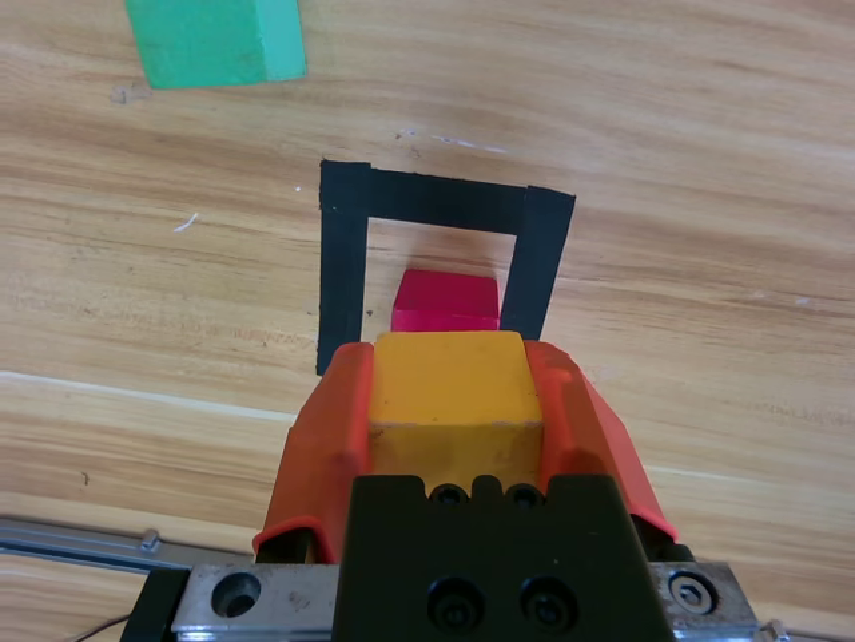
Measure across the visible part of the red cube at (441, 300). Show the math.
Physical size ≈ 4.0 cm
Edges: (396, 300), (498, 300)
Apparent size = 498 - 396 = 102 px
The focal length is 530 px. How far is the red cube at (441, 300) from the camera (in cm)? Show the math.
Distance from the camera = focal length * physical size / apparent size = 530 * 4.0 / 102 = 20.8 cm
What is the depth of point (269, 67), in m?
0.16
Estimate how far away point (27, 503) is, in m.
0.32
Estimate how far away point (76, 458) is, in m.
0.30
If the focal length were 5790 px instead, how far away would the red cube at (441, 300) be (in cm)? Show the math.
Distance from the camera = focal length * physical size / apparent size = 5790 * 4.0 / 102 = 227.1 cm
